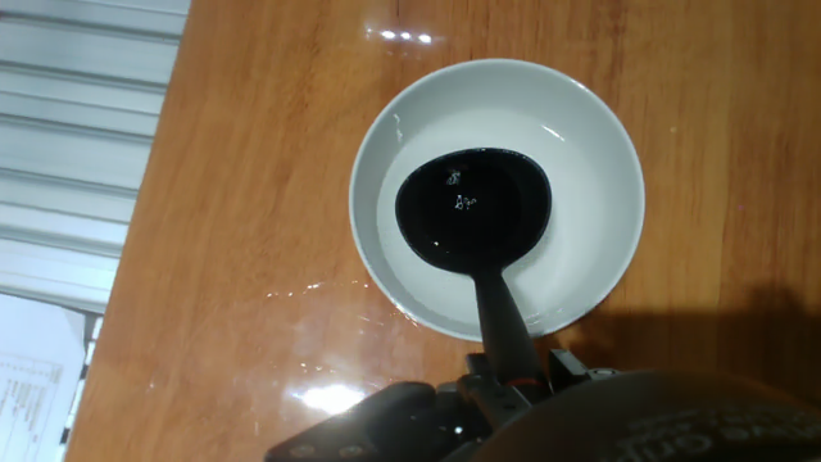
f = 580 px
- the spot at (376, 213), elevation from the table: 4 cm
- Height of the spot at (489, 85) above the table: 6 cm
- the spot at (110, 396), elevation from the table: 0 cm
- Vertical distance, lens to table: 42 cm
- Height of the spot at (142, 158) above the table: 0 cm
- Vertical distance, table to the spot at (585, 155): 4 cm
